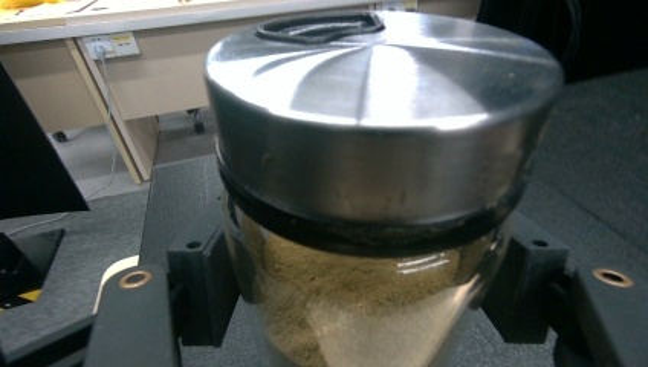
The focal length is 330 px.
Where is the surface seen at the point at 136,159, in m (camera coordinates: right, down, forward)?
(-0.944, -0.125, 1.665)

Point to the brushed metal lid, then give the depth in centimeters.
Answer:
(382, 69), 5.4 centimeters

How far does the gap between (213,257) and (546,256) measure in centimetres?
7.1

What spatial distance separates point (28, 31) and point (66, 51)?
0.12 metres

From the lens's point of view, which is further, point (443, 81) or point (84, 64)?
point (84, 64)

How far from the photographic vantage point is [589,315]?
5.7 cm

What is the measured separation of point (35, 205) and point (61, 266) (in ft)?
0.84

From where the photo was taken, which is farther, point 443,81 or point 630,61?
point 630,61

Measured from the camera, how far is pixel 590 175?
18.99 inches

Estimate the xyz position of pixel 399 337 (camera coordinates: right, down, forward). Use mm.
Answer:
(15, 30, 64)

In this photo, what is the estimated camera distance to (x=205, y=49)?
1447 millimetres

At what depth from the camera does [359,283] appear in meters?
0.06

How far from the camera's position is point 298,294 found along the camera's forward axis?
0.06 metres

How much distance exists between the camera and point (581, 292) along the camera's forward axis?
0.06 m

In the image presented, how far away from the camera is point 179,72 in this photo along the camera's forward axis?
148.3 centimetres

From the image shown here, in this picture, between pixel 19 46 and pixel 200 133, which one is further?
pixel 200 133

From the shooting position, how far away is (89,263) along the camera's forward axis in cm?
131.4

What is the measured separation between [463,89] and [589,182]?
55.2 cm
